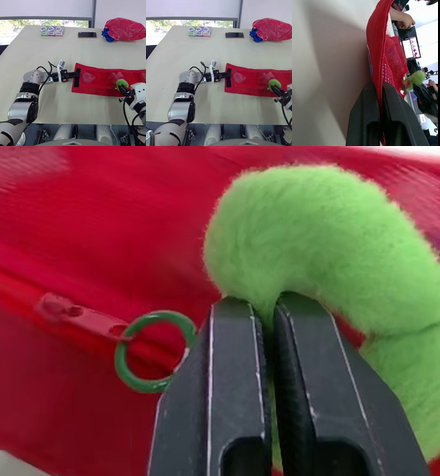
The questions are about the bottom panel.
Input: Tell me how far into the scene the point at (389, 366) sits, measured from the camera.
Output: From the lens, the point at (389, 366) is about 9.3cm away.
Input: How far does the camera sit from the point at (398, 305)?
Output: Judging by eye, the point at (398, 305) is 8.9cm from the camera.
Input: Which sits further from the lens, the point at (321, 388) or the point at (380, 249)?
Output: Between the point at (321, 388) and the point at (380, 249), the one that lies farther from the camera is the point at (380, 249).
Input: Let me know the depth of the point at (403, 247).
Output: Relative to the camera, the point at (403, 247) sits at a depth of 9.0cm.
Input: I want to know how far the point at (439, 285) is from the camera.
Output: Along the camera's viewing axis, the point at (439, 285) is 9.2cm out.
Input: Depth estimate for the point at (389, 379), please.
Output: In camera coordinates, the point at (389, 379) has a depth of 9.3cm.
